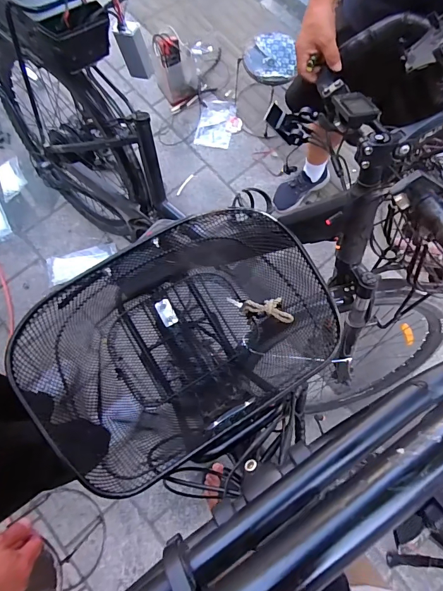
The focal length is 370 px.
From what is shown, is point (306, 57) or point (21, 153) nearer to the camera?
point (306, 57)

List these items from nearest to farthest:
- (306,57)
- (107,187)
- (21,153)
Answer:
(306,57) → (107,187) → (21,153)

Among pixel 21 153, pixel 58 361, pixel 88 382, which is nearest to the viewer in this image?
pixel 58 361

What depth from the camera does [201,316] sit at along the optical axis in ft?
2.192

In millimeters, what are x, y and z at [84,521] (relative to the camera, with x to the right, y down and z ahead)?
(-436, 720, 1206)

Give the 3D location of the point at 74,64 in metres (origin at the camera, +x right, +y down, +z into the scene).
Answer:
(-0.325, -0.512, 0.816)

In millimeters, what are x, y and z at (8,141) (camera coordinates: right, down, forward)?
(-905, -654, 1581)

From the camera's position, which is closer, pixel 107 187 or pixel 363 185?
pixel 363 185

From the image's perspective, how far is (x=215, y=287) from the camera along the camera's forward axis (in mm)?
654

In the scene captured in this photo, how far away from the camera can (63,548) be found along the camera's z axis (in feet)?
3.841

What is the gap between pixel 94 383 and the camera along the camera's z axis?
53.5cm

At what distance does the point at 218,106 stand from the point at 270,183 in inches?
15.85

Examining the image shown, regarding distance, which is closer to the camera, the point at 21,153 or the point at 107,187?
the point at 107,187

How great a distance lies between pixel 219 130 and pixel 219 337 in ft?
3.869

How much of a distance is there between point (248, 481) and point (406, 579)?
1.233 m

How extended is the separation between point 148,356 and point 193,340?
0.272 feet

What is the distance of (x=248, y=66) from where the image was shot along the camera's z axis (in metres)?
1.304

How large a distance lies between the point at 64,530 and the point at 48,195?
3.941 feet

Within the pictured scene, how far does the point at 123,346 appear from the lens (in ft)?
2.072

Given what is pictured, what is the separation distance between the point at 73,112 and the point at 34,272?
597mm

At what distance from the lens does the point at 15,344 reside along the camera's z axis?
1.305 feet

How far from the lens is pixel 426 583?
3.801 feet

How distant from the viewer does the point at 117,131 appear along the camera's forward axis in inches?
34.94
